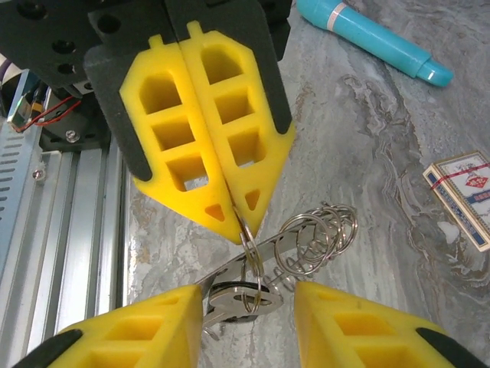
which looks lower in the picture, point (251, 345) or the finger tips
Point (251, 345) is lower in the picture.
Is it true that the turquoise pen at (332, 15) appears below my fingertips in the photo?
No.
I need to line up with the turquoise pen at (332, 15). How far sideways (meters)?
It comes to 0.120 meters right.
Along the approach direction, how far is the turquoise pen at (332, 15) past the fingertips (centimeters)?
Approx. 39.8 centimeters.
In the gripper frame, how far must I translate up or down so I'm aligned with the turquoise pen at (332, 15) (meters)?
You'd move 0.108 meters up.
